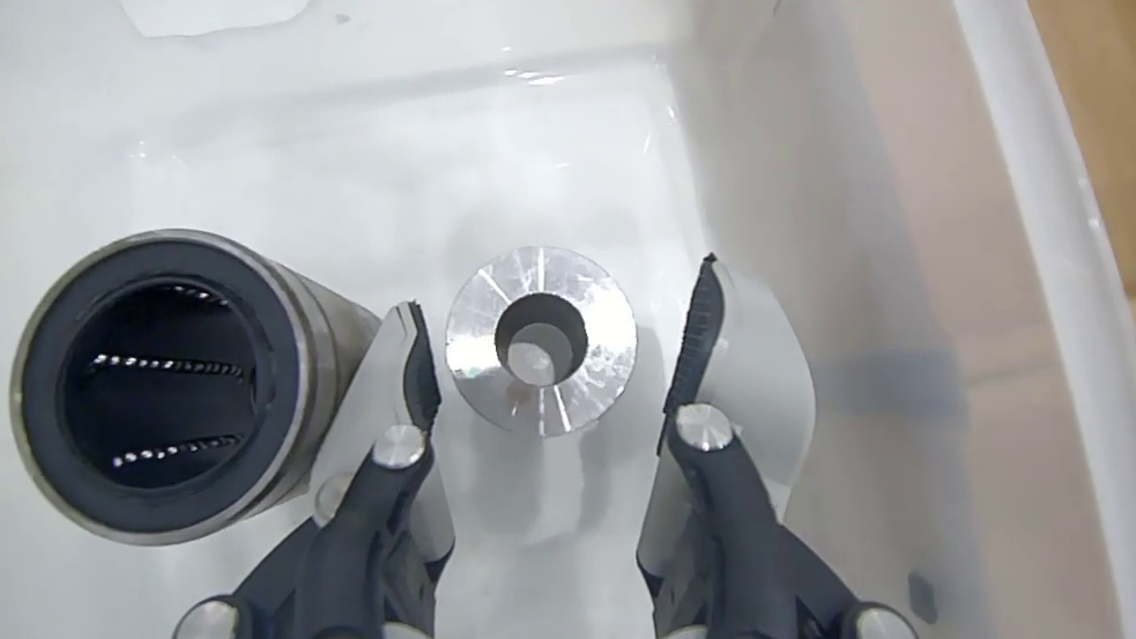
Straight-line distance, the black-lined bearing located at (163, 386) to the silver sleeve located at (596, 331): 8.4 cm.
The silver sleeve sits 10.9 cm from the camera.
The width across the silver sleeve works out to 3.8 cm.
